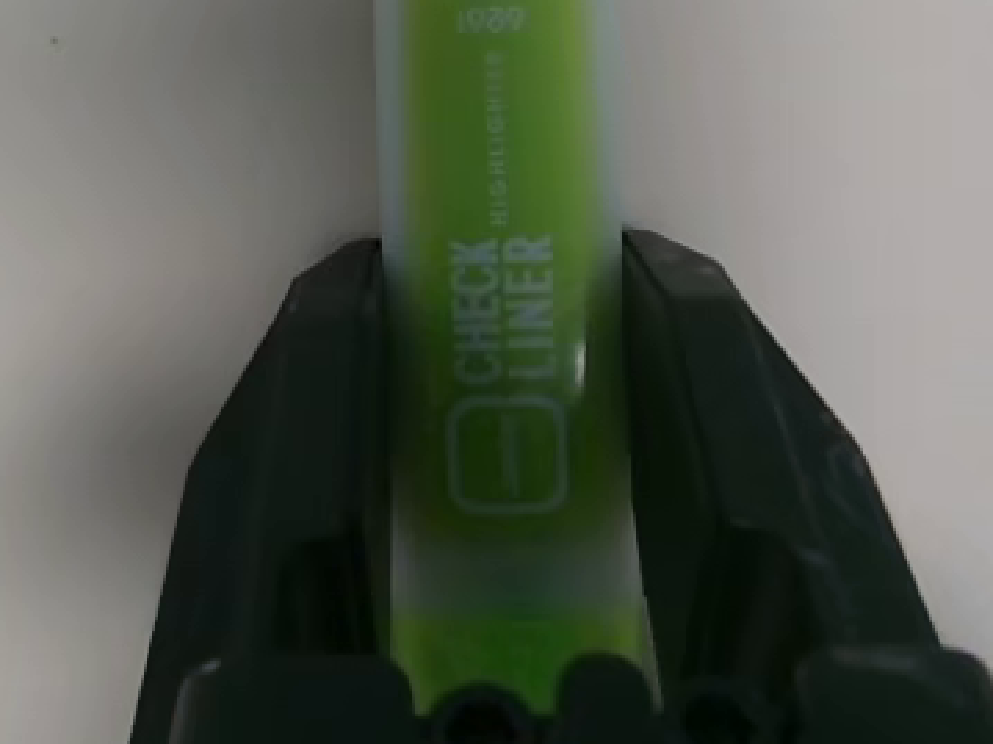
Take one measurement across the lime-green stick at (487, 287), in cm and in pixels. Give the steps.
Real size ≈ 2.2 cm
Edges: (392, 293), (619, 279)
Apparent size = √((619 - 392)² + (293 - 279)²) = 227 px
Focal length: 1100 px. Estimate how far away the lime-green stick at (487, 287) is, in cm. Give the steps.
Depth = focal length × real size / apparent size = 1100 × 2.2 / 227 = 10.7 cm
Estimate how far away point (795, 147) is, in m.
0.127
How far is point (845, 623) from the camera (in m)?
0.069
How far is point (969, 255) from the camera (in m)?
0.126
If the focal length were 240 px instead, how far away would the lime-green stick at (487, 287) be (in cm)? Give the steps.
Depth = focal length × real size / apparent size = 240 × 2.2 / 227 = 2.3 cm
